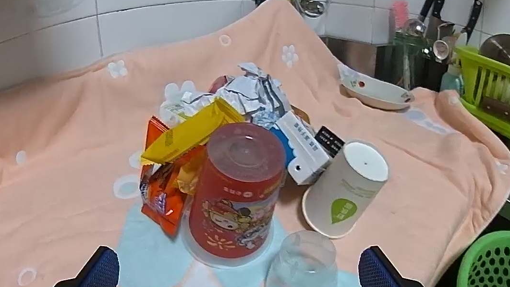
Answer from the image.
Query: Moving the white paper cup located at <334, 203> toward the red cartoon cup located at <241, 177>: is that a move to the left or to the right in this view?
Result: Left
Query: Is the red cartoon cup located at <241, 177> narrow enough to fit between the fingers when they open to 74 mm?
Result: Yes
